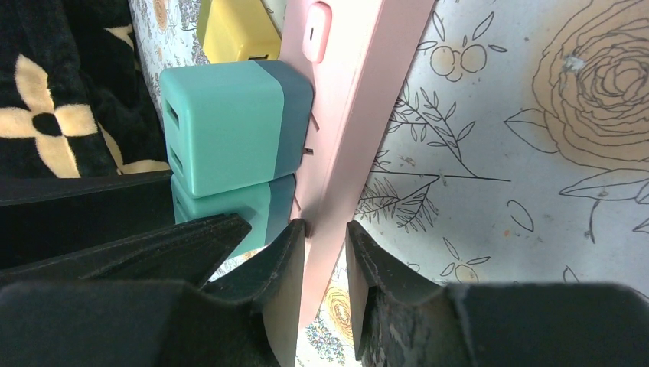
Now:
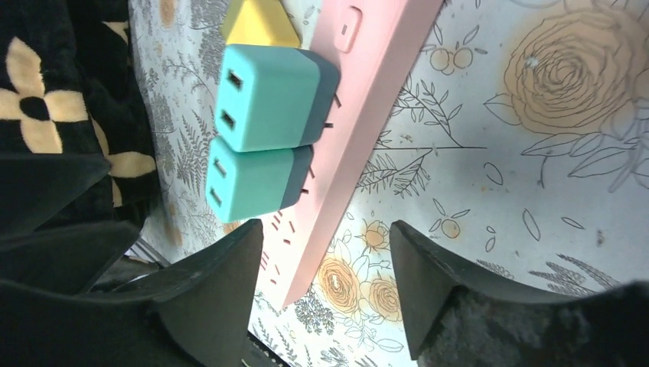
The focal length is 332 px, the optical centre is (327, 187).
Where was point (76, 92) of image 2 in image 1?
[83, 104]
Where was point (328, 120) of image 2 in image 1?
[307, 145]
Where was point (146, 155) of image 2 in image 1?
[161, 162]
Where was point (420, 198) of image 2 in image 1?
[428, 235]
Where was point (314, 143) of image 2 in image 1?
[295, 171]
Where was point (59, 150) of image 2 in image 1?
[73, 165]
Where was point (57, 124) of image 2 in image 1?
[68, 139]
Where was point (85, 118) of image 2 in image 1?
[94, 130]
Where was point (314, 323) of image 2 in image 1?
[326, 351]
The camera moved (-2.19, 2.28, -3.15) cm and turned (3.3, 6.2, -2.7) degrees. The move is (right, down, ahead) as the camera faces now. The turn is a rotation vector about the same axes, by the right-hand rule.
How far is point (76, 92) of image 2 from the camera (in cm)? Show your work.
Match in image 1: (83, 104)
Lens distortion: small
Corrected for the turn = (83, 104) rotated by (-3.3, -6.2, 2.7) degrees = (31, 104)
Parallax in x = 31 - 76 = -45 px
Pixels from centre = 31 - 327 = -296 px
Depth = (focal length * move right - pixels from centre * move ahead) / parallax = (332 * (-2.19) - (-296) * (-3.15)) / (-45) = (-727.08 - 932.4) / (-45) = -1659.48 / (-45) = 36.9 cm
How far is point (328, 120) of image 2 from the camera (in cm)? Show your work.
Match in image 1: (307, 145)
Lens distortion: small
Corrected for the turn = (307, 145) rotated by (-3.3, -6.2, 2.7) degrees = (272, 162)
Parallax in x = 272 - 328 = -56 px
Pixels from centre = 272 - 327 = -55 px
Depth = (focal length * move right - pixels from centre * move ahead) / parallax = (332 * (-2.19) - (-55) * (-3.15)) / (-56) = (-727.08 - 173.25) / (-56) = -900.33 / (-56) = 16.1 cm
